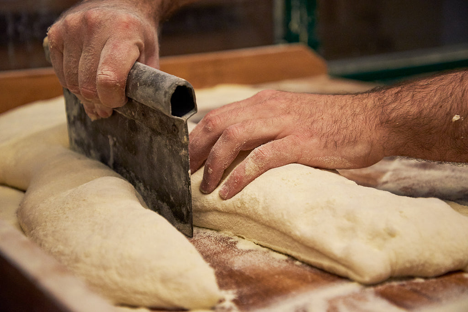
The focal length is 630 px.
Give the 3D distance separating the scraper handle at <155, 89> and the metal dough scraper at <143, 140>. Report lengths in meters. About 0.061 meters
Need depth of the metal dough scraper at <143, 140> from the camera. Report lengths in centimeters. About 49.3 centimeters
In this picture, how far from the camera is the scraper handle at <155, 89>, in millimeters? About 446 millimeters
